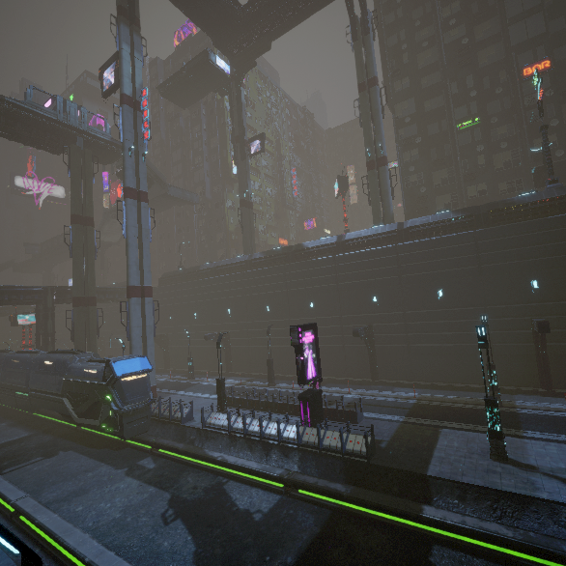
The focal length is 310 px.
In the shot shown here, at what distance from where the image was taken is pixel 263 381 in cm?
3138

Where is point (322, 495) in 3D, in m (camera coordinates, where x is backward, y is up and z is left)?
(-12.95, -8.85, -1.64)

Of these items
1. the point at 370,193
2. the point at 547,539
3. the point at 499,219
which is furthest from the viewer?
the point at 370,193

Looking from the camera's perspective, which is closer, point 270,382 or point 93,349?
point 270,382

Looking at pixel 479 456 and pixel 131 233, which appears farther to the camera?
pixel 131 233

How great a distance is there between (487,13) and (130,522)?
52.7 meters

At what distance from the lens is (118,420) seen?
19.9 metres

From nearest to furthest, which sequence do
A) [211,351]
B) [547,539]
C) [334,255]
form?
[547,539]
[334,255]
[211,351]

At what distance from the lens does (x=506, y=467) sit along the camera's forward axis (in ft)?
40.3

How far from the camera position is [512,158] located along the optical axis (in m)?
32.0

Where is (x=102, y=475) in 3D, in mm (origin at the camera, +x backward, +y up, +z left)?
(-16917, -10414, 9735)

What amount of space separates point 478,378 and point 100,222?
209 ft

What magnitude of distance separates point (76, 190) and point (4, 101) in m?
9.97

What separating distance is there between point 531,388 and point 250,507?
20.9 meters

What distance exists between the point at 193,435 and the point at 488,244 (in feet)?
82.3

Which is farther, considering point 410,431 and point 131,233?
point 131,233

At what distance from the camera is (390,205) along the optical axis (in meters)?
32.0

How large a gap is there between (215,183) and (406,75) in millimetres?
34159

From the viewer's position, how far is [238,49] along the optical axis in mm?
39408

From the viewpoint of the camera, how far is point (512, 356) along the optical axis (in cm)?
2265

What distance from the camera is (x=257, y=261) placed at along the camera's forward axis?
1443 inches

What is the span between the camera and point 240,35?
1504 inches

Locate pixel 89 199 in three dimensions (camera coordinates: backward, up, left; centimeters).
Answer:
(-3535, 951, 2199)
